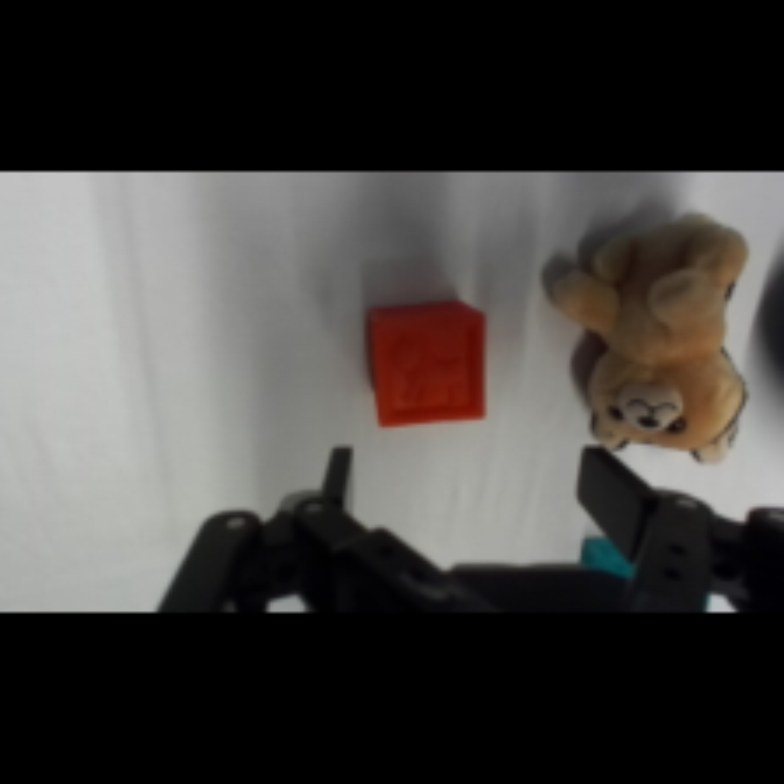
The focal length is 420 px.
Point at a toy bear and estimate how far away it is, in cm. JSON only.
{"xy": [659, 337], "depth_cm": 20.9}
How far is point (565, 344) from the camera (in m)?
0.260
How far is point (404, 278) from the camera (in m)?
0.240
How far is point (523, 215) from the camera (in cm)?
23.5
